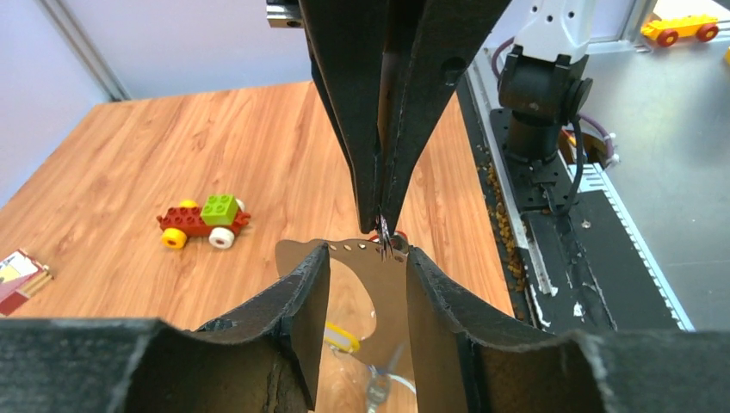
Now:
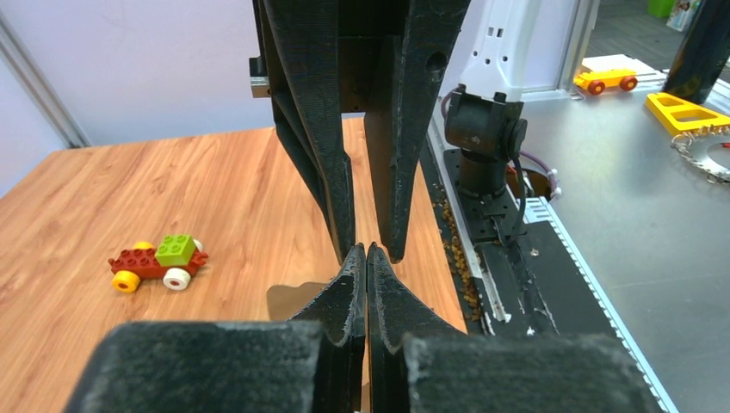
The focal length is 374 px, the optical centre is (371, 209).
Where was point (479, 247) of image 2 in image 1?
[526, 216]
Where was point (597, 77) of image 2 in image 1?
[670, 26]
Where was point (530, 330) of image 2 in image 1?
[578, 306]
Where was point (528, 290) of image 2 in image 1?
[578, 263]
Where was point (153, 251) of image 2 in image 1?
[198, 210]
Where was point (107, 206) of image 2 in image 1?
[150, 161]
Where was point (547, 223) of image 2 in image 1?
[601, 192]
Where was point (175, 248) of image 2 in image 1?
[219, 208]
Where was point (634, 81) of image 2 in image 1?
[715, 29]
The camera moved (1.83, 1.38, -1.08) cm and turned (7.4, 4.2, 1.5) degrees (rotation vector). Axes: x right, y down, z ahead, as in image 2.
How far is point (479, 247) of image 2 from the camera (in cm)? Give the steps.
In image 1: (526, 216)
Lens distortion: small
With the camera's turn undone = (526, 216) rotated by (-7.4, -4.2, -1.5) degrees = (497, 260)
Parallax in x = 497 − 479 = 18 px
Pixels from centre = 497 − 371 = 126 px
Depth = (focal length × move right − pixels from centre × move ahead) / parallax = (374 × 1.83 − 126 × (-1.08)) / 18 = (684.42 − (-136.08)) / 18 = 820.5 / 18 = 45.6 cm
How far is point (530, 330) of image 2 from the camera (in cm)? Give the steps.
In image 1: (578, 306)
Lens distortion: small
With the camera's turn undone = (578, 306) rotated by (-7.4, -4.2, -1.5) degrees = (554, 350)
Parallax in x = 554 − 530 = 24 px
Pixels from centre = 554 − 371 = 183 px
Depth = (focal length × move right − pixels from centre × move ahead) / parallax = (374 × 1.83 − 183 × (-1.08)) / 24 = (684.42 − (-197.64)) / 24 = 882.06 / 24 = 36.8 cm
